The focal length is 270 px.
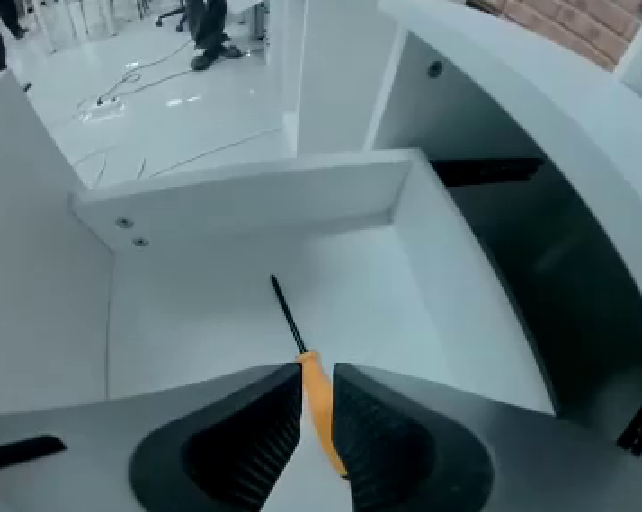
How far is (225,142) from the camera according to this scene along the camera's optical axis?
3.593 ft

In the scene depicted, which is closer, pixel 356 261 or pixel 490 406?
pixel 490 406

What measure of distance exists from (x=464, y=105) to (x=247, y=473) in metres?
0.295

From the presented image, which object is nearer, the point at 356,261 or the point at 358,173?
the point at 358,173

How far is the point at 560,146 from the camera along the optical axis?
0.241 ft

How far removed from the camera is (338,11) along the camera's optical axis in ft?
1.741

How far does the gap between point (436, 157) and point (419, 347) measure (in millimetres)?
199

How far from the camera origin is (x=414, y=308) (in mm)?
251

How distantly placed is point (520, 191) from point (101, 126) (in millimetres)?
1694

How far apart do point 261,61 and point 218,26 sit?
14.16 inches

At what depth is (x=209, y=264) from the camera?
0.792 feet

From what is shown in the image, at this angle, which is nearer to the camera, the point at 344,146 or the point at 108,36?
the point at 344,146

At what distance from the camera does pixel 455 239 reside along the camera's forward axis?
0.205 metres

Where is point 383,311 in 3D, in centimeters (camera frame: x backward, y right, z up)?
(-24.5, 5.8, -5.2)

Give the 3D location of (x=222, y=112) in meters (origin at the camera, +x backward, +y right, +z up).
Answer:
(-1.195, -0.493, 0.712)

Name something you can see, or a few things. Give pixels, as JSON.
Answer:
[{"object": "slim black-shafted screwdriver", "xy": [321, 417]}]

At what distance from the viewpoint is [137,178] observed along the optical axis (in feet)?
3.111

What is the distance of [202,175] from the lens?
189 millimetres
